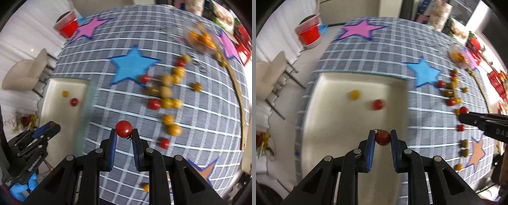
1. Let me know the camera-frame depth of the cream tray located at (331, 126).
18.3 centimetres.
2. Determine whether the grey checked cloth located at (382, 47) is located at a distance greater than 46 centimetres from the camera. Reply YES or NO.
NO.
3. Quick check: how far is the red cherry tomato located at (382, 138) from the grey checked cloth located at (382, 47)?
27.8 centimetres.
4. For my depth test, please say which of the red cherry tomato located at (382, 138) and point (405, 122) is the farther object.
Point (405, 122).
